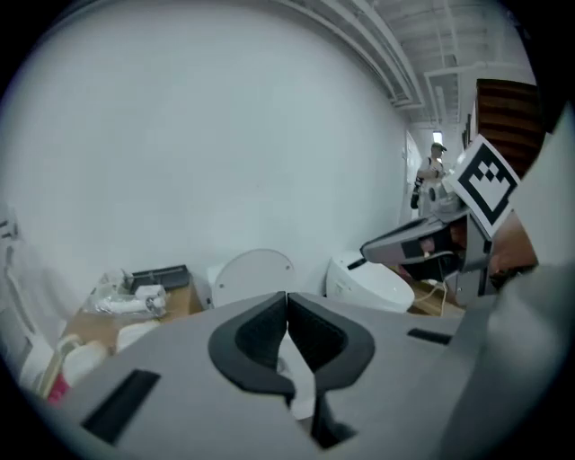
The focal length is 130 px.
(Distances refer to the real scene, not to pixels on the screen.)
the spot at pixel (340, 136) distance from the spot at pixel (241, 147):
0.803 m
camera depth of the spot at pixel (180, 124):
0.416 m
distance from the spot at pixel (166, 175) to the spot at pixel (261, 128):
0.516 m
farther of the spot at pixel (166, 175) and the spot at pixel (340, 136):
the spot at pixel (340, 136)
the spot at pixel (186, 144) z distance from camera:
0.459 m
